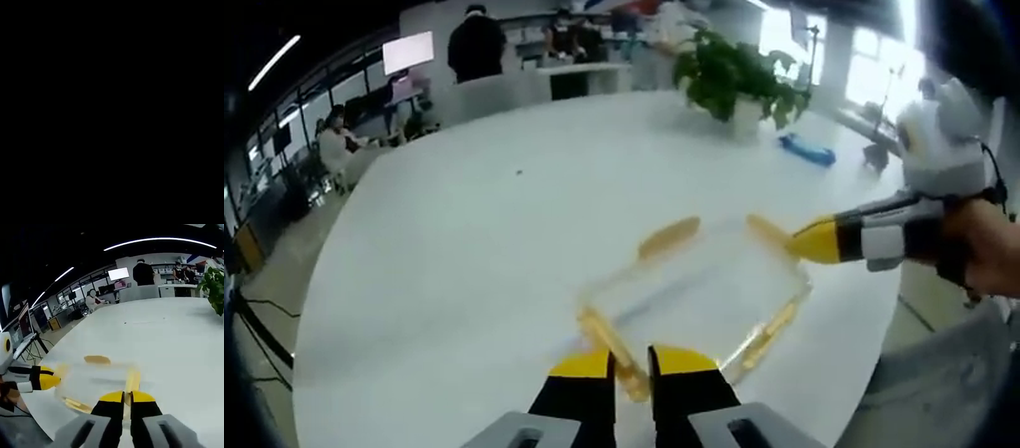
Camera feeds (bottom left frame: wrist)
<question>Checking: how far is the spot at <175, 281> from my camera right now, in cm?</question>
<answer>278.9 cm</answer>
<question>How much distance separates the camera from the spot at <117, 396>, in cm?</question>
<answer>8.7 cm</answer>
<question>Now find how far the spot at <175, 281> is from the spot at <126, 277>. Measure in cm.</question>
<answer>200.6 cm</answer>
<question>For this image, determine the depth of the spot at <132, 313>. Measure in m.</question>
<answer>0.619 m</answer>
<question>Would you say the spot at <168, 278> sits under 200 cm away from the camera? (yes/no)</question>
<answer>no</answer>
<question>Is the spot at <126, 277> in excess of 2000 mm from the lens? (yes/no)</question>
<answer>yes</answer>
